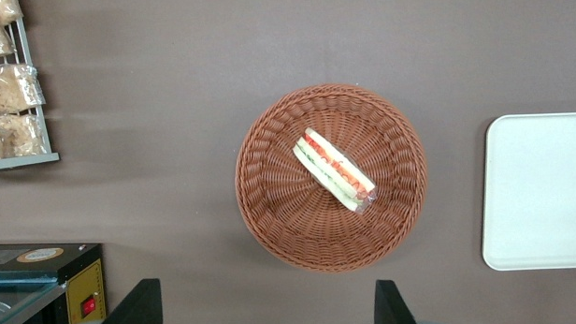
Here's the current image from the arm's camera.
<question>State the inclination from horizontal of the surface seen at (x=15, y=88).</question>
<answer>around 7 deg</answer>
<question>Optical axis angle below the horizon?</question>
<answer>around 83 deg</answer>
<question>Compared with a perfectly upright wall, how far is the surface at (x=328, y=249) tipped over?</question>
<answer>around 37 deg</answer>
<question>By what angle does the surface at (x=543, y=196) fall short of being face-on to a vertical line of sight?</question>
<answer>around 0 deg</answer>
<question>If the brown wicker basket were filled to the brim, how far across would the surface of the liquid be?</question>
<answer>around 27.4 centimetres</answer>
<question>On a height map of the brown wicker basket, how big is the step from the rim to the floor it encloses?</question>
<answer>around 4.6 centimetres</answer>
